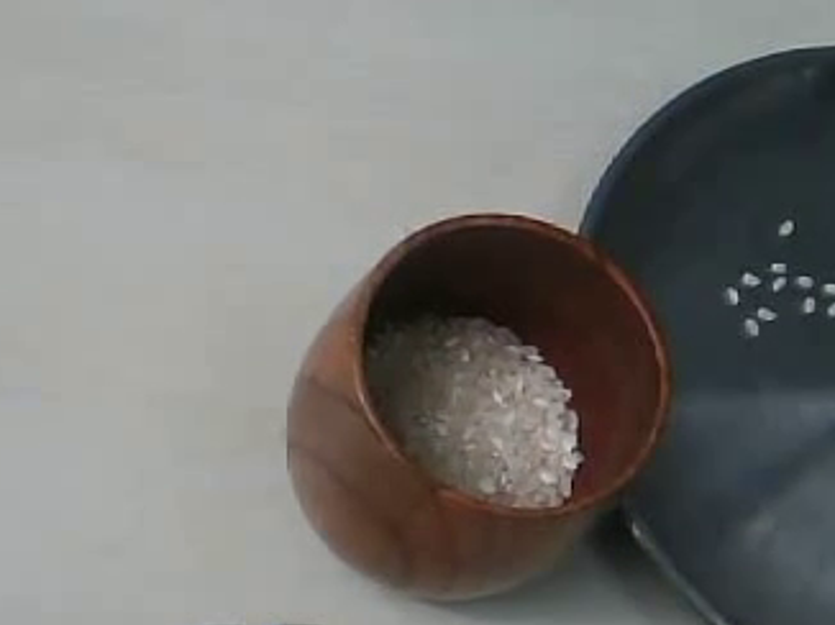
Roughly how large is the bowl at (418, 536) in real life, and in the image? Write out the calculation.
True size ≈ 8.8 cm
Edges: (334, 552), (612, 261)
Apparent size = √((612 - 334)² + (552 - 261)²) = 402 px
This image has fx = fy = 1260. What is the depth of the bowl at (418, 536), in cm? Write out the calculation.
Distance from the camera = focal length · true size / apparent size = 1260 · 8.8 / 402 = 27.6 cm
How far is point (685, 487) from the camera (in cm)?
32.8
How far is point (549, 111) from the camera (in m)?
0.372
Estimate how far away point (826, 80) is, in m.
0.372
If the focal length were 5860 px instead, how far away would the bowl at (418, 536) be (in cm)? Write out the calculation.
Distance from the camera = focal length · true size / apparent size = 5860 · 8.8 / 402 = 128.3 cm
